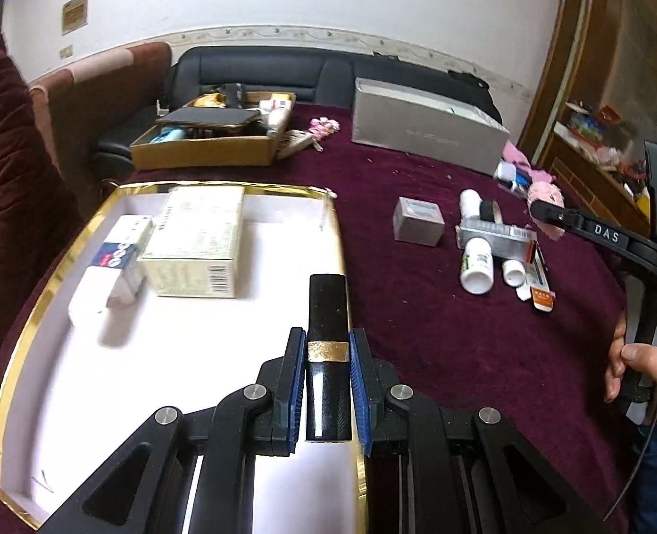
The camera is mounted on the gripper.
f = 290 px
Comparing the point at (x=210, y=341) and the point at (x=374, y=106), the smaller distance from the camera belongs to the point at (x=210, y=341).
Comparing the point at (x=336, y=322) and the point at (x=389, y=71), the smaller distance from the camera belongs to the point at (x=336, y=322).
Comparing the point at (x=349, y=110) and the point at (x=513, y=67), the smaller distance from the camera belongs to the point at (x=349, y=110).
